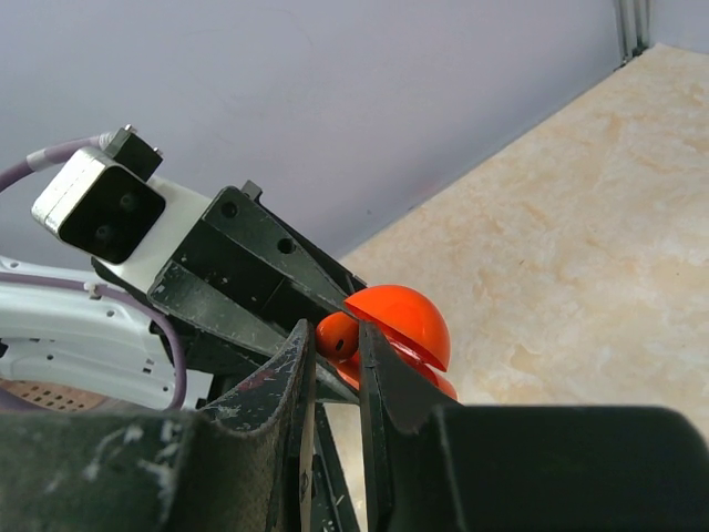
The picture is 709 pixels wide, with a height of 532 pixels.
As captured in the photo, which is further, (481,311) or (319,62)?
(319,62)

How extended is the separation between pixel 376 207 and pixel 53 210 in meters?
0.625

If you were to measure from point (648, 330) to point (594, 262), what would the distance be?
102mm

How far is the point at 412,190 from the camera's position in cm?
77.9

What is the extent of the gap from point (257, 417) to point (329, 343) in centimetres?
7.6

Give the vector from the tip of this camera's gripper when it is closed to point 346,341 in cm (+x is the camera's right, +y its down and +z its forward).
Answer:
(0.1, 0.5, 0.1)

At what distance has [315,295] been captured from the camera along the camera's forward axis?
190 millimetres

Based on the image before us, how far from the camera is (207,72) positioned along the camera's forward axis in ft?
1.877

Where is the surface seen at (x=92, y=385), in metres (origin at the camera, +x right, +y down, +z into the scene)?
(-0.262, 0.116, 0.430)

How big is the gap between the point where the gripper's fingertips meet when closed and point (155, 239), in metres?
0.121

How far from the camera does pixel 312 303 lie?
0.224 metres

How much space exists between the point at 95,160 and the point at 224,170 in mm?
492

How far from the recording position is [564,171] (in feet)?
1.985

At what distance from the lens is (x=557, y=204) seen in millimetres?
577

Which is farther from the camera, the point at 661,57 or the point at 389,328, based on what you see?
the point at 661,57

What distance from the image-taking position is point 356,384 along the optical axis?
0.163 meters

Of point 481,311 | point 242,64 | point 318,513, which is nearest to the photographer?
point 318,513

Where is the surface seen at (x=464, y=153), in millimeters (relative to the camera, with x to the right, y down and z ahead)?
(195, -205, 764)

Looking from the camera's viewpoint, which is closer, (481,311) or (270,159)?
(481,311)

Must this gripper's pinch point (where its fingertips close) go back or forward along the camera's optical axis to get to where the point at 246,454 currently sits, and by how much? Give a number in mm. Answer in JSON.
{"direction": "back", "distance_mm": 104}

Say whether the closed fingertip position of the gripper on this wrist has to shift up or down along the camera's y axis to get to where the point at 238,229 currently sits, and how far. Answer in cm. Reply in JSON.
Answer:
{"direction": "up", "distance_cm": 3.9}

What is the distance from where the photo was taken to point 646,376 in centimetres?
40.4

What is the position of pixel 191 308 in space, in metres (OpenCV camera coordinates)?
(-0.074, 0.018, 0.197)

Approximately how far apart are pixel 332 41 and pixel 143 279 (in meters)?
0.503

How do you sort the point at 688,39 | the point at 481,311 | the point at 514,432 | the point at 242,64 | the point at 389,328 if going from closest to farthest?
the point at 514,432, the point at 389,328, the point at 481,311, the point at 242,64, the point at 688,39

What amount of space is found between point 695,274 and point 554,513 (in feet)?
1.725

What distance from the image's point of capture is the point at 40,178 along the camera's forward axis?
578 mm
